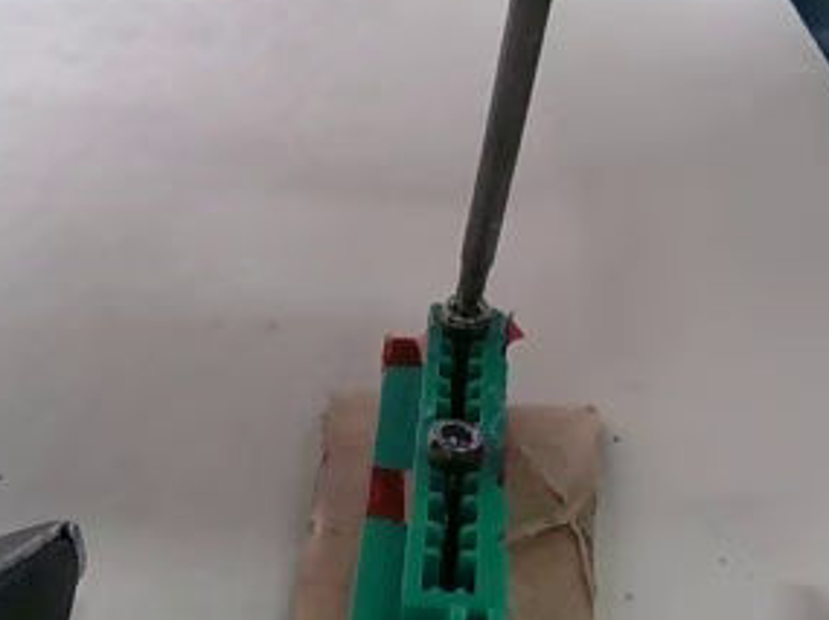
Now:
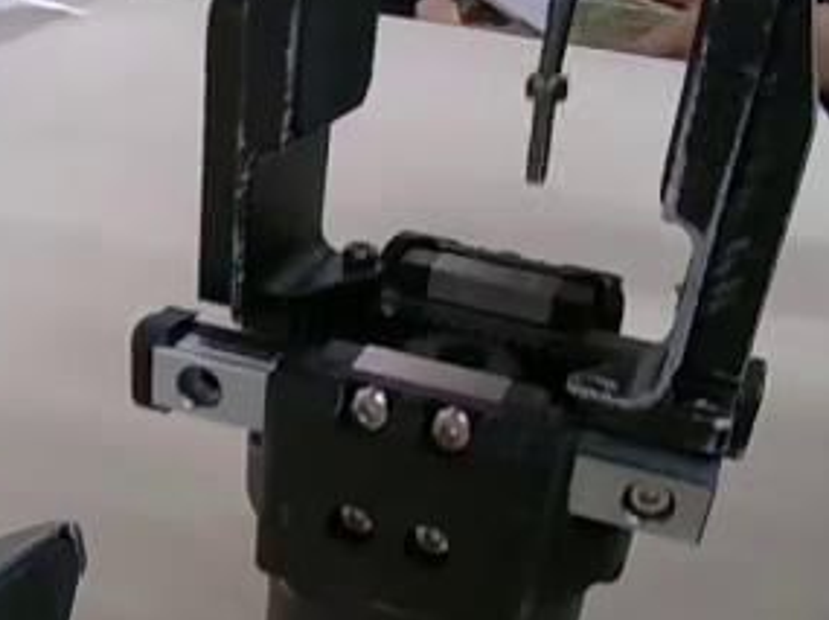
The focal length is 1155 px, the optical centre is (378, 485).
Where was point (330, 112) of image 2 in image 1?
out of view
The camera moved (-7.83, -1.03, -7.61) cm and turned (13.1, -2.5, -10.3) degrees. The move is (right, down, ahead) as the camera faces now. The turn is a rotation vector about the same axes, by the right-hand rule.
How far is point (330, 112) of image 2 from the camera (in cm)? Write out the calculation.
Match in image 1: out of view, so can't triangulate
Depth ≈ 14.8 cm
